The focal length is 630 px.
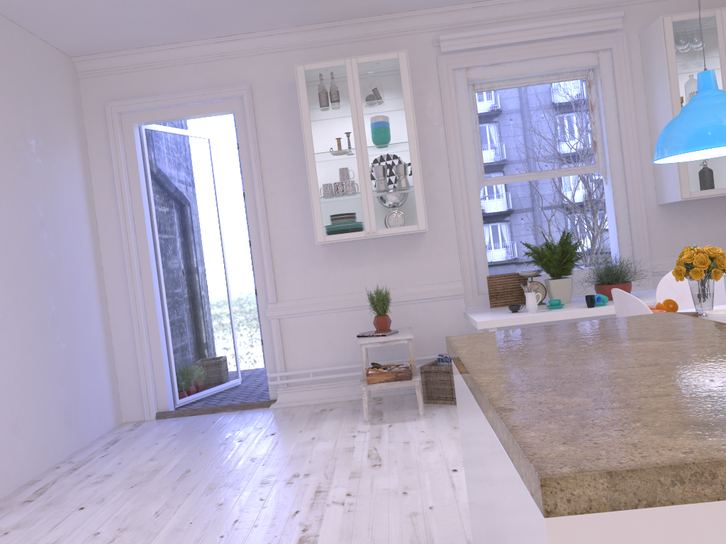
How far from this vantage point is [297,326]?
197 inches

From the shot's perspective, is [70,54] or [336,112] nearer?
[336,112]

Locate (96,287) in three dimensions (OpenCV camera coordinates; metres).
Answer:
(-2.08, 0.12, 4.90)

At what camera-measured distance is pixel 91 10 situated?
414 centimetres

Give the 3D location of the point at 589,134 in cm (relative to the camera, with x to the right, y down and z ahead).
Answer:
(180, -109, 500)

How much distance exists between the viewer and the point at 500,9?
484 centimetres

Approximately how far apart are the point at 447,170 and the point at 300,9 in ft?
5.27

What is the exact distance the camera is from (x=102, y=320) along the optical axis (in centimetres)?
495

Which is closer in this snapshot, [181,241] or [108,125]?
[108,125]

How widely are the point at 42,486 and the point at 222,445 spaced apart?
1.04 meters

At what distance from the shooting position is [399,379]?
13.7 ft

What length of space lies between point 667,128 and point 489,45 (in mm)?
2042

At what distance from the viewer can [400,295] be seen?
16.2ft

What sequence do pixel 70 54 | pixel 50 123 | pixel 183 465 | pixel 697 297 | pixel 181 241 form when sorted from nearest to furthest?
pixel 697 297, pixel 183 465, pixel 50 123, pixel 70 54, pixel 181 241

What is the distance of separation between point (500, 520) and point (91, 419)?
4.22 meters

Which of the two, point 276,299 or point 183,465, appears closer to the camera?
point 183,465

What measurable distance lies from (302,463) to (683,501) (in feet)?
9.90

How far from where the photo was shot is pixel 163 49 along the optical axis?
4.93 meters

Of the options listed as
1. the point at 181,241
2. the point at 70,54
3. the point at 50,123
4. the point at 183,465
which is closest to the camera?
the point at 183,465

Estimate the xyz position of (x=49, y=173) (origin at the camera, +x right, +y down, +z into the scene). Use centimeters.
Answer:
(-220, -69, 442)

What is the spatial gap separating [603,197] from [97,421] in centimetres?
651

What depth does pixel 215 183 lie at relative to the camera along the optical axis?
19.7 ft

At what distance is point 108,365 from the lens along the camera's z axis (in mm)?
4953
